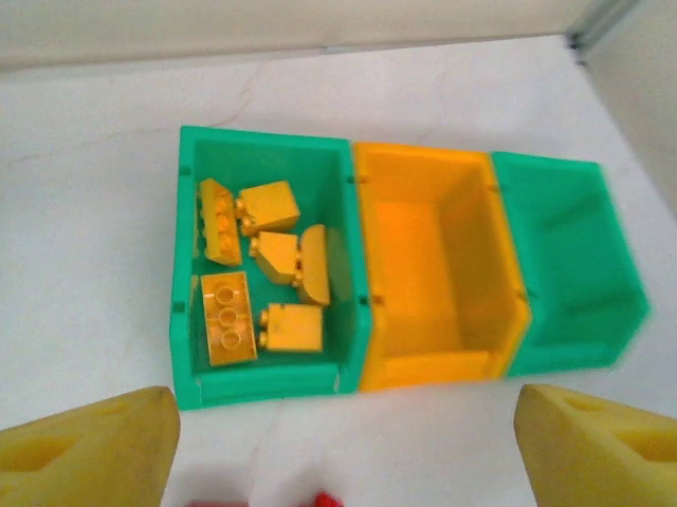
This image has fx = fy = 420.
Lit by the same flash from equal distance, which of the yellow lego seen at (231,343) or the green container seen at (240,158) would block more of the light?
the green container

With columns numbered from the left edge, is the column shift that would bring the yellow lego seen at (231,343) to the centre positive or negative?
positive

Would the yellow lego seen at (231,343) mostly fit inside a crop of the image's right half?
no

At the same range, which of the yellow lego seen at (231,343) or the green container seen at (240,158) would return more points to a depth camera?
the green container

